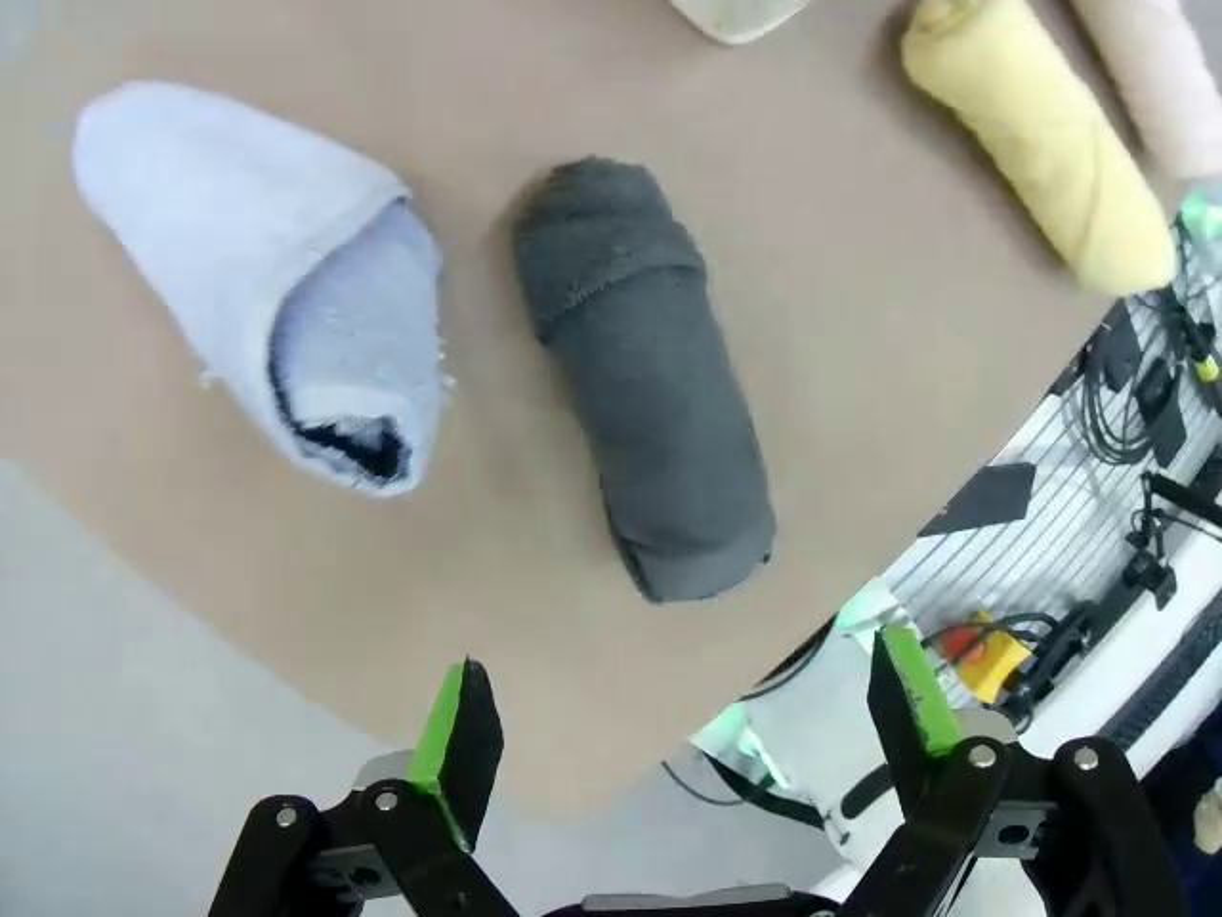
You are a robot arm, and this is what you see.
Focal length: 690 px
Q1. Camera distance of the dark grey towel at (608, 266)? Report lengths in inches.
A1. 10.2 inches.

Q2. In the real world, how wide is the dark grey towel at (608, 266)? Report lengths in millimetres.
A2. 67 millimetres.

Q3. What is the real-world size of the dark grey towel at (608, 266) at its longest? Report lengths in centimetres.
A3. 20.0 centimetres.

